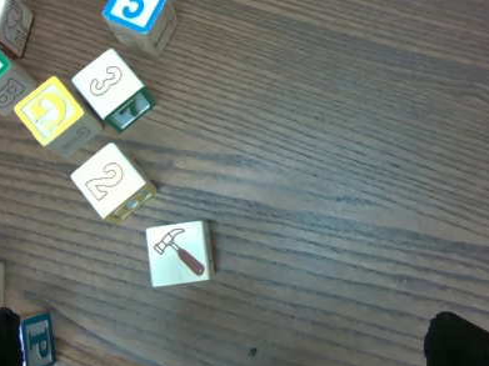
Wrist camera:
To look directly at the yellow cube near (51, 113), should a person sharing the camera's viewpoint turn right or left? Left
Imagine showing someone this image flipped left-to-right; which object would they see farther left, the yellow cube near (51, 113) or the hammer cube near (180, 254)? The hammer cube
